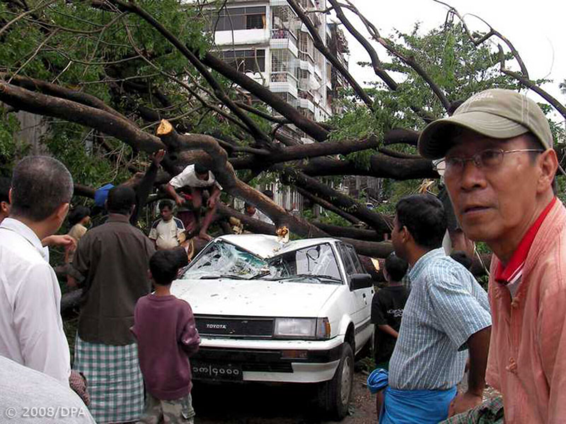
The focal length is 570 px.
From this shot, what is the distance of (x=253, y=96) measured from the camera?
10234 millimetres

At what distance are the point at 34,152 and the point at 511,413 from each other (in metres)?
10.4

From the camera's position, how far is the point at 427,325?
8.56 feet

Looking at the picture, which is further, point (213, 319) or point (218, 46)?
point (218, 46)

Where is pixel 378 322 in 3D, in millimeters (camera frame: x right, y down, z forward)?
(784, 902, 4699)

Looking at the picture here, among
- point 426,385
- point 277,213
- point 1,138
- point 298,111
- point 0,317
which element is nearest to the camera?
point 0,317

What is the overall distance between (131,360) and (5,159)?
16.6 feet

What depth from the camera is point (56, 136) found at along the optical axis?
837 centimetres

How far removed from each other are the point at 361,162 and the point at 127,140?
3.79 metres

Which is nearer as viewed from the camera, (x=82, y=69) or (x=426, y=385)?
(x=426, y=385)

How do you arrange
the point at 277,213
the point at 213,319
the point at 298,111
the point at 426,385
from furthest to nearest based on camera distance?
1. the point at 298,111
2. the point at 277,213
3. the point at 213,319
4. the point at 426,385

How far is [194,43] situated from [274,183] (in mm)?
2763

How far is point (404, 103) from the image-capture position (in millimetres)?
7086

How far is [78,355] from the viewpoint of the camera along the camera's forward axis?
14.2ft

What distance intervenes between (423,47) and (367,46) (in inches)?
54.9

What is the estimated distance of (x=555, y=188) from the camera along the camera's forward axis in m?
1.82

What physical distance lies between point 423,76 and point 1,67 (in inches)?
197

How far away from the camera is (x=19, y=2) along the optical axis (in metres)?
7.25

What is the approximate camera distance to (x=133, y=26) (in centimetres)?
734

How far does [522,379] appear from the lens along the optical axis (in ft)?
4.59

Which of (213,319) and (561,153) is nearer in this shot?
(213,319)

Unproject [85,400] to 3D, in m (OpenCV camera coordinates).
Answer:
(-0.90, 0.86, 2.62)

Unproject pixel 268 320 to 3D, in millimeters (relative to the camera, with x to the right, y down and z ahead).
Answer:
(-125, 948, 5004)
